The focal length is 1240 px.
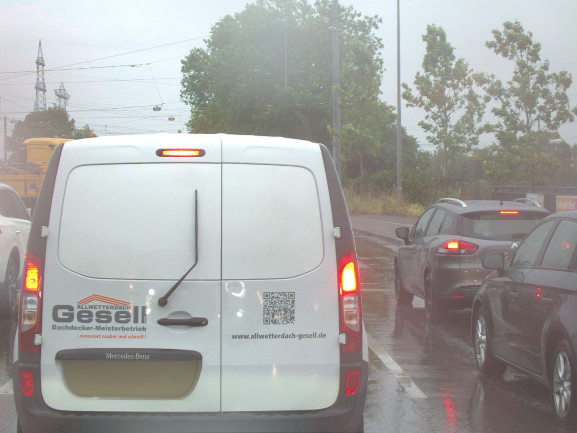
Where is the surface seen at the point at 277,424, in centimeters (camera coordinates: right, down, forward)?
(-5, 96, 572)

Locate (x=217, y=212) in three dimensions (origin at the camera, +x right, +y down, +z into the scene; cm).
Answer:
(-33, -2, 578)

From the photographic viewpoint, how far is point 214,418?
5.72m

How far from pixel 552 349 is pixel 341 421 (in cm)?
257

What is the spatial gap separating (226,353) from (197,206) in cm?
70

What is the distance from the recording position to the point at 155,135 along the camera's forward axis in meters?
5.81

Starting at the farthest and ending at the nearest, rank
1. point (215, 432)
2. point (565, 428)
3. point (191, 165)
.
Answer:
point (565, 428), point (191, 165), point (215, 432)

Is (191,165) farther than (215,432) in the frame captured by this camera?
Yes

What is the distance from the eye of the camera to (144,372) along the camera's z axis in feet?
18.8

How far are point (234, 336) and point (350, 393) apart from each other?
1.97ft

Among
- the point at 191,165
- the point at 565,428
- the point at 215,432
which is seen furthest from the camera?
the point at 565,428

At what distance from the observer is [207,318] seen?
5.78 meters

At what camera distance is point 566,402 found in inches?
290

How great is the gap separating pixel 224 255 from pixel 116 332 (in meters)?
0.61

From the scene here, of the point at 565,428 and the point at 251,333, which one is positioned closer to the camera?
the point at 251,333

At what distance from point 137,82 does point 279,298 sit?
1.21 m

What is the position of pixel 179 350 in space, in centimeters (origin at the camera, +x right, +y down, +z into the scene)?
(-51, 62, 577)

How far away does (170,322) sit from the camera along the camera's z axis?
5.76 meters

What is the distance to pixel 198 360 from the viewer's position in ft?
18.8

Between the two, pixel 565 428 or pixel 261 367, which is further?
pixel 565 428

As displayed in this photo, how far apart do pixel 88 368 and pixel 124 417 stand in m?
0.28

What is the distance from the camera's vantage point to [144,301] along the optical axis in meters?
5.75

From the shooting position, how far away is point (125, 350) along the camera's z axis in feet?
18.9
